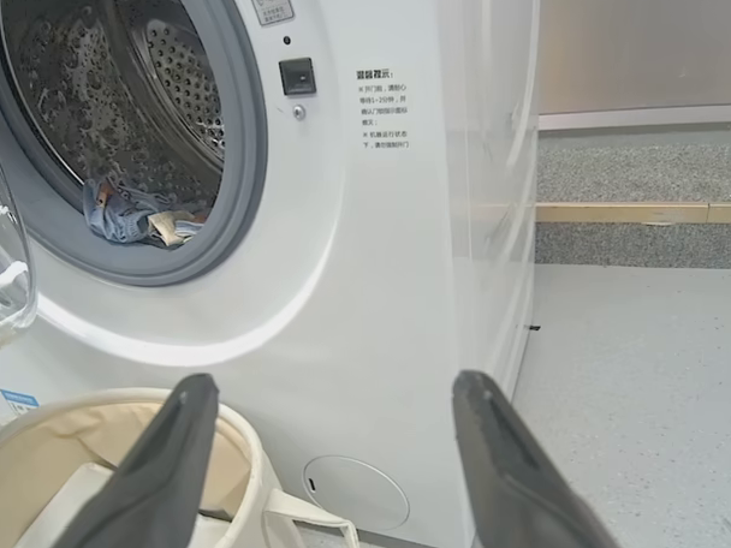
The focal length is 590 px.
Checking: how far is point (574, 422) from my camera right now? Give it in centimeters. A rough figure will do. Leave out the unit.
75
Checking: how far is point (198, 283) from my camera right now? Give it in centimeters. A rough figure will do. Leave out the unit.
53
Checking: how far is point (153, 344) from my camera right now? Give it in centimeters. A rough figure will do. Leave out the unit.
58
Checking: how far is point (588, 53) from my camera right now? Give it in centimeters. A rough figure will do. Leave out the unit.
122
